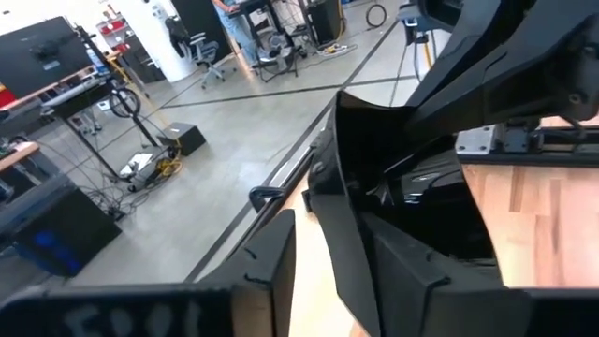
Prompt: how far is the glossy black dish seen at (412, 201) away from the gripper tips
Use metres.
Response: approx. 0.054 m

